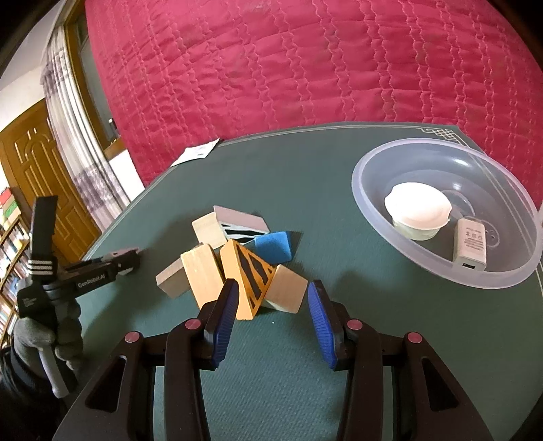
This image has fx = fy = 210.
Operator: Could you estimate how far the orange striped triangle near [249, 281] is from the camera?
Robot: 14.0 cm.
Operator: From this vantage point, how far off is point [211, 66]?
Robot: 42.3 cm.
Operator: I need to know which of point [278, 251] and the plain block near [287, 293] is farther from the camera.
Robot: Point [278, 251].
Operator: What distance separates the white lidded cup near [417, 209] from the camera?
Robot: 14.8 cm.
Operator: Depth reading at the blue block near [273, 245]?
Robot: 18.3 cm.
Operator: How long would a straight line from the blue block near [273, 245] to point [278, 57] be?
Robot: 46.1 cm.
